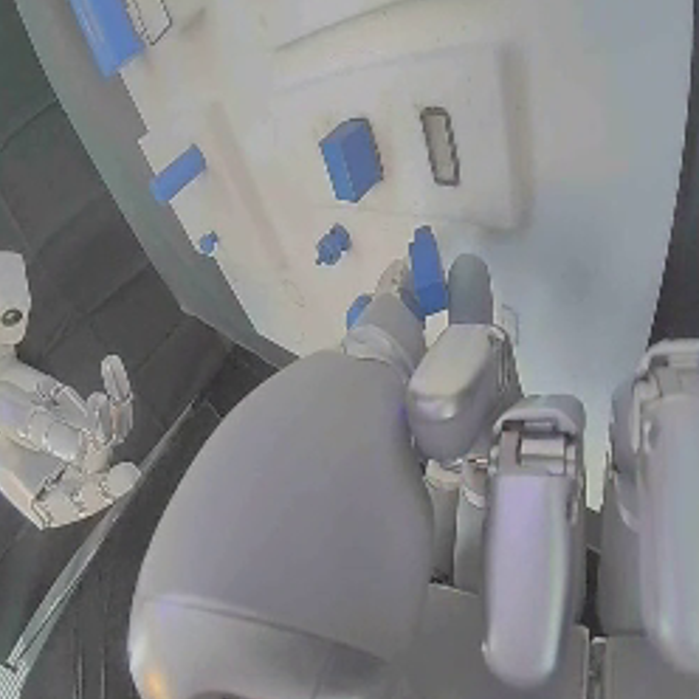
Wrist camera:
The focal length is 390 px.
true distance the spot at column 435, row 136 to the spot at column 514, row 226:
3.8 cm.
depth at the spot at column 500, row 105:
10.0 cm.
deeper object, the spot at column 669, row 331 vs the spot at column 593, row 412:
The spot at column 593, row 412.
the spot at column 435, row 136 distance to camera:
12.3 cm.
3D distance between the spot at column 176, row 286 and the spot at column 94, row 100:
32.0 cm.
dist the spot at column 500, row 105 to the spot at column 669, row 331:
9.1 cm.
the spot at column 94, row 100/the spot at column 176, row 286 farther from lens:
The spot at column 176, row 286.
